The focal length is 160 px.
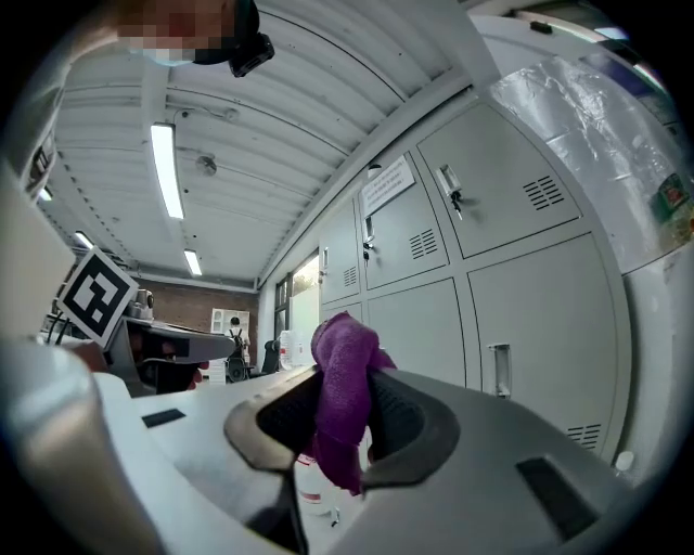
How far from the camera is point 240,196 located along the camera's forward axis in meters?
1.70

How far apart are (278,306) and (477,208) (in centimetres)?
405.9

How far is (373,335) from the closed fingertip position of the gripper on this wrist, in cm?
3.1

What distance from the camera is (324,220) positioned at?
195.1 centimetres

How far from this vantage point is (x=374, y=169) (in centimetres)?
61.1

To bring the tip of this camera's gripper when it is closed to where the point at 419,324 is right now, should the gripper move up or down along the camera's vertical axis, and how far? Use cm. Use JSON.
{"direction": "down", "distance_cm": 4.5}

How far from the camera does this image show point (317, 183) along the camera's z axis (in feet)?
5.66

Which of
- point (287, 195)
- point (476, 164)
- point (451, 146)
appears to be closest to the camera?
point (476, 164)

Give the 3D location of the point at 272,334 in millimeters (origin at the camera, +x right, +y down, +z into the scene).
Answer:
(-1768, 1232, 3638)

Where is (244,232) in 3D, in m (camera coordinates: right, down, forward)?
(-1.678, -0.830, 2.381)

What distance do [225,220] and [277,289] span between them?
7.269ft

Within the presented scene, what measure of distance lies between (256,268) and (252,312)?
1305mm

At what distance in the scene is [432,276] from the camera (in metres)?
0.35

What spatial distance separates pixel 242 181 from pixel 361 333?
2175 mm

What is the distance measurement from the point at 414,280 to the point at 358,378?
34.9cm

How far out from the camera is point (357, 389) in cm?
8.2

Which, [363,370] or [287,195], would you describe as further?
[287,195]

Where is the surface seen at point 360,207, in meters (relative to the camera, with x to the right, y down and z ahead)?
(0.055, -0.297, 0.611)

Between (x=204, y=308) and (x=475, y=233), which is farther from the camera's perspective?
(x=204, y=308)

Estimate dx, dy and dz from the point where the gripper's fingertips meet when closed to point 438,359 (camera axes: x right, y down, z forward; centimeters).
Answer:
(20.4, 11.1, 20.0)

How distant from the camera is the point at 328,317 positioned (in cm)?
67.7

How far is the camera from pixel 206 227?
2.05 metres

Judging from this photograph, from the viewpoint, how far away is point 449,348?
0.29m

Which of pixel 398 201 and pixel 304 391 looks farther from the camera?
pixel 398 201

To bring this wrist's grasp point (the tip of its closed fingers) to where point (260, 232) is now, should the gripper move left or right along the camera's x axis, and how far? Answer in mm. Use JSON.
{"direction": "left", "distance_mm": 1401}

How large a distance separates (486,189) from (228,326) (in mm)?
4965

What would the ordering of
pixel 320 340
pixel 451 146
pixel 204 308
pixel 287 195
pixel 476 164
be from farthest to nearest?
pixel 204 308
pixel 287 195
pixel 451 146
pixel 476 164
pixel 320 340
